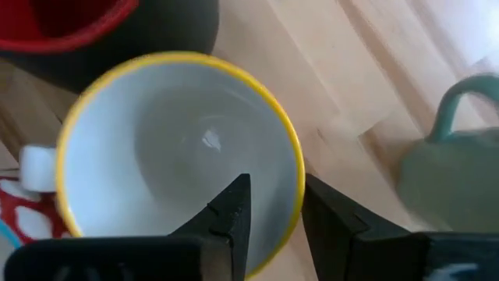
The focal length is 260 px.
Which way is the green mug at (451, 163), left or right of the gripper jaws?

right

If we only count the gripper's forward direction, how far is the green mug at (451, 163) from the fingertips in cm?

3.1

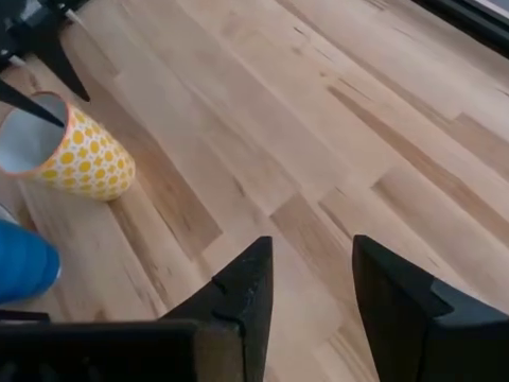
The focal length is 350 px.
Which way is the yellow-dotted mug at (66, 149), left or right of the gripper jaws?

left

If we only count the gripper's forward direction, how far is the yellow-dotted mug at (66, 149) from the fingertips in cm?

19.5

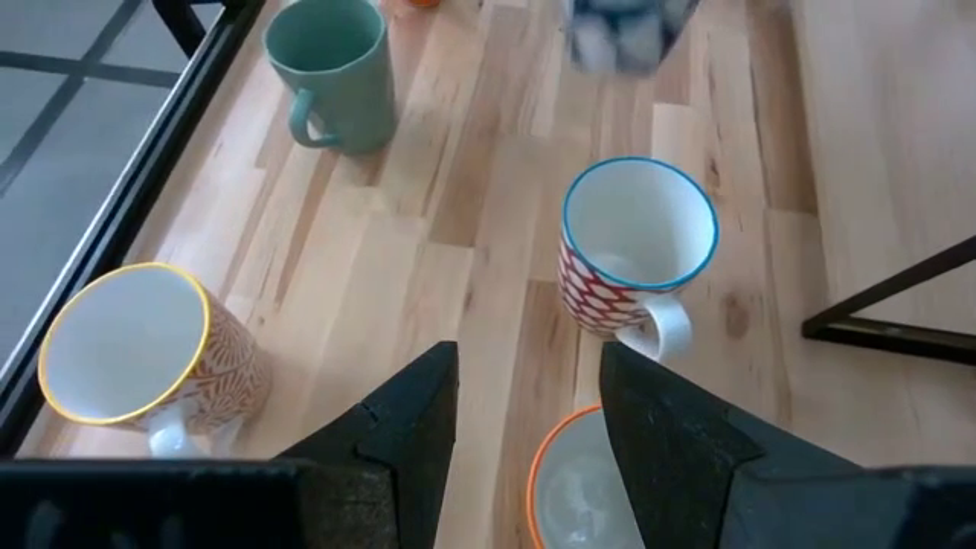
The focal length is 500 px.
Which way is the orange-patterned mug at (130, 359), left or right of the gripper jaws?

left

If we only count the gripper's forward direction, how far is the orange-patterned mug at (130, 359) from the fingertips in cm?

13.5

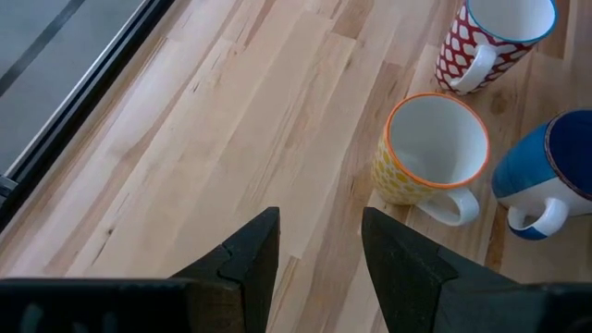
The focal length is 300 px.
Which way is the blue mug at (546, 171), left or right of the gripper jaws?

right

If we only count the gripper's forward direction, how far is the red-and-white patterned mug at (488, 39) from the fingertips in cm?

20.9

